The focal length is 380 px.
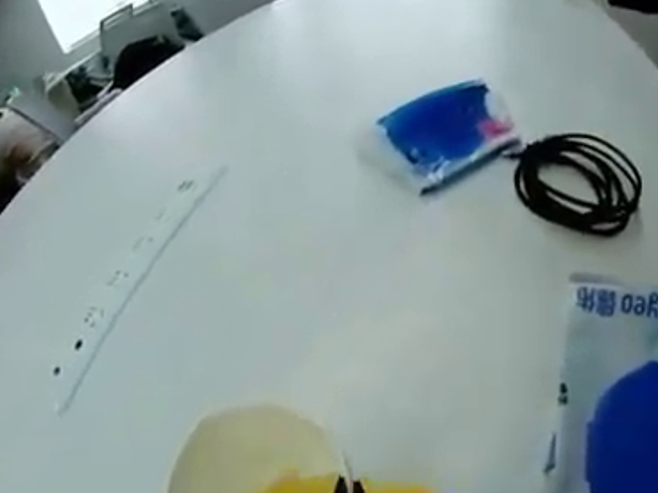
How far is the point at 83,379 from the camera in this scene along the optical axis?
28.0cm

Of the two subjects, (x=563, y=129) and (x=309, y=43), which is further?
(x=309, y=43)

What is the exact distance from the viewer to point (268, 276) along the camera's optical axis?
29.0 centimetres

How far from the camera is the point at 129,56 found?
1.916 metres

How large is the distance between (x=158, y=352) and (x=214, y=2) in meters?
2.874

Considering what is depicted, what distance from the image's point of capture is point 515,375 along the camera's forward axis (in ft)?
0.623

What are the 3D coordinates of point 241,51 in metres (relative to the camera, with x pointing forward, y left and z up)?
(0.765, 0.205, 0.441)

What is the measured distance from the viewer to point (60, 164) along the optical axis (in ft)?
2.369

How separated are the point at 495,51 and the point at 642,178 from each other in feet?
1.078

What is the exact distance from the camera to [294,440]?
0.123 m

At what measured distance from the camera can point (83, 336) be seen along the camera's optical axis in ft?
1.034

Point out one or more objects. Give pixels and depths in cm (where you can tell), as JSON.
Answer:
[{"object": "blue pouch", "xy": [441, 133], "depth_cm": 33.5}, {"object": "long white strip", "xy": [135, 282], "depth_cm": 33.7}, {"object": "white table", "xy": [348, 311], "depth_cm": 25.1}, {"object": "coiled black cable", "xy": [580, 181]}]

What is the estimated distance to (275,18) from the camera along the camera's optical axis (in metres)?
0.929

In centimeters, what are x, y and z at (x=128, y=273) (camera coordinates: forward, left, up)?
(35.0, 20.5, -2.2)

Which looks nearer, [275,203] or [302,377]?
[302,377]

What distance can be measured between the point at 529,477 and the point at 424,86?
426 mm

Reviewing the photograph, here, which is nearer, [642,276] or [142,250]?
[642,276]

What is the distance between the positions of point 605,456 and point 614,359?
61mm
